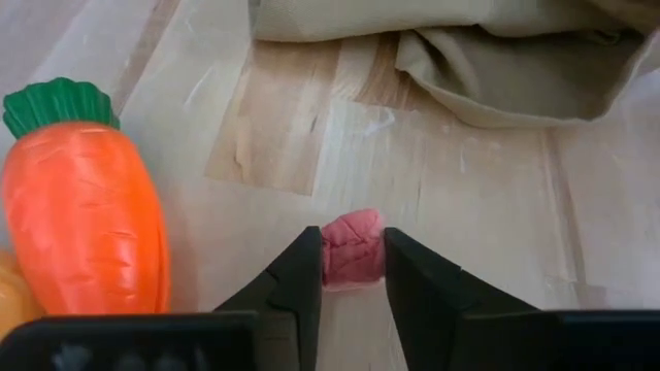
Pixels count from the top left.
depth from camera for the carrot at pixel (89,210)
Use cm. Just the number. 8.6
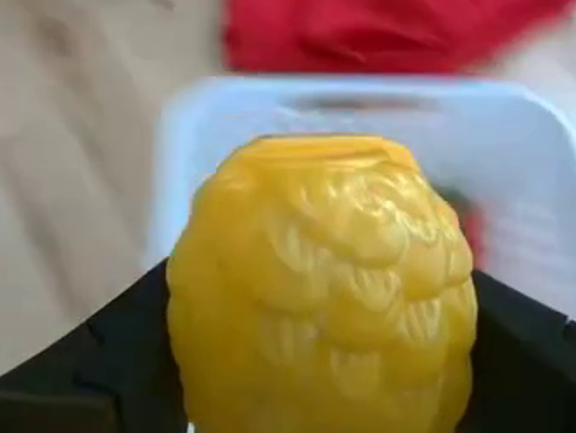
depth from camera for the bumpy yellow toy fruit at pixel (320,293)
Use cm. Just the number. 7.0
